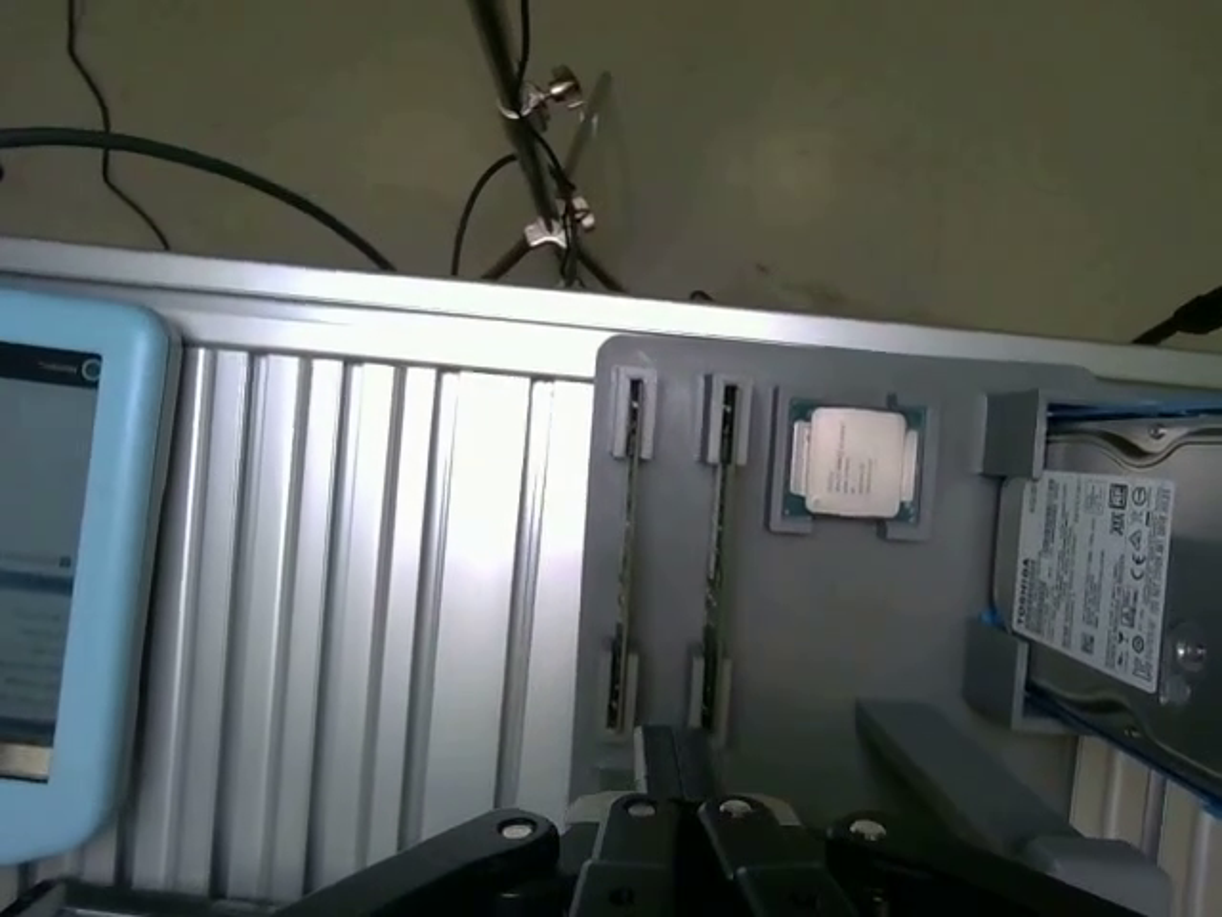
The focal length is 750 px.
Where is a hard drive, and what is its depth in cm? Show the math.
Location: (1114, 539)
Endpoints: (1107, 419), (1107, 738)
Size in pixels = 738 − 419 = 319 px
Physical size ≈ 10.3 cm
Distance from the camera = focal length × physical size / size in pixels = 750 × 10.3 / 319 = 24.2 cm
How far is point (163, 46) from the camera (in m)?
1.166
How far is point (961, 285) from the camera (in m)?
1.175
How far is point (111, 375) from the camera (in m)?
0.282
